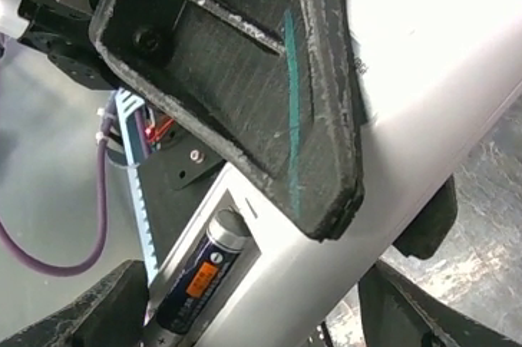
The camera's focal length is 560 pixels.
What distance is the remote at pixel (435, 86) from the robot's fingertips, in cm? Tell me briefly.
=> The distance from the fingertips to the remote at pixel (435, 86) is 7.5 cm.
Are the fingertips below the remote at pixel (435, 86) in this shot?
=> Yes.
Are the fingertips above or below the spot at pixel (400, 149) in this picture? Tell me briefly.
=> In the picture, the fingertips are below the spot at pixel (400, 149).
